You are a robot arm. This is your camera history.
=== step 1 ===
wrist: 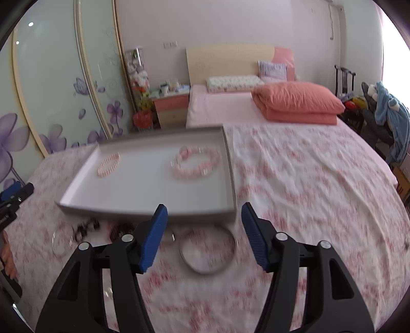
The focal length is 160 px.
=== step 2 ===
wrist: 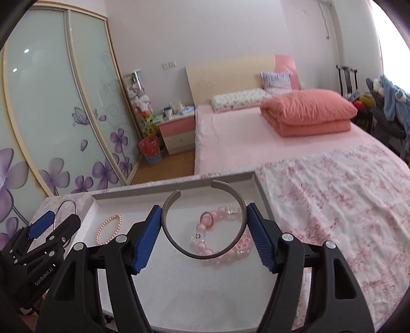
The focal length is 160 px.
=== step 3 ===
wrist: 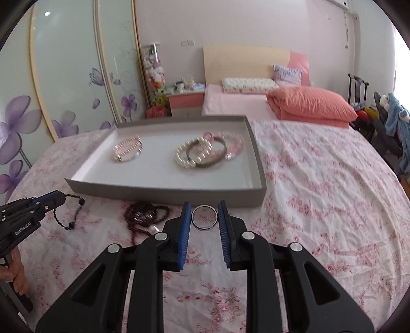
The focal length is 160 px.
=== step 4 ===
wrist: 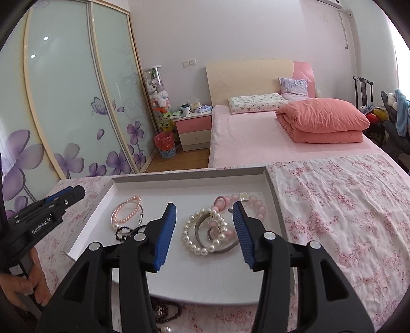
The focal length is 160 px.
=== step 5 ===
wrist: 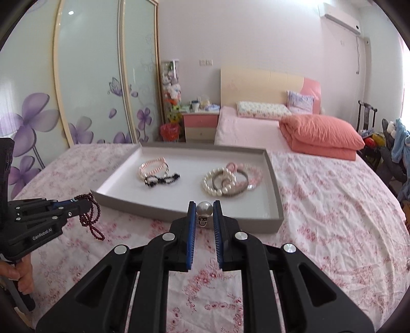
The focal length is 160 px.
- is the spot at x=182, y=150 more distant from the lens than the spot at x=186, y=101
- no
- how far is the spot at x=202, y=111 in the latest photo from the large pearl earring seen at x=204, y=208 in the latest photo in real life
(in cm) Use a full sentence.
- Going straight from the large pearl earring seen at x=204, y=208 in the latest photo to the spot at x=202, y=111 in the latest photo covers 192.1 cm.
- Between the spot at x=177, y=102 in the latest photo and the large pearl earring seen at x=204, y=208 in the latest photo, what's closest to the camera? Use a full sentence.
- Checking the spot at x=177, y=102 in the latest photo against the large pearl earring seen at x=204, y=208 in the latest photo, the one with less depth is the large pearl earring seen at x=204, y=208 in the latest photo.
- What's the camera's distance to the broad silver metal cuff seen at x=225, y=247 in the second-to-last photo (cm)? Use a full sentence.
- Seen from the camera, the broad silver metal cuff seen at x=225, y=247 in the second-to-last photo lies at a depth of 17.3 cm.
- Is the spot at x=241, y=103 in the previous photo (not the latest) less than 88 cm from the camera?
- no
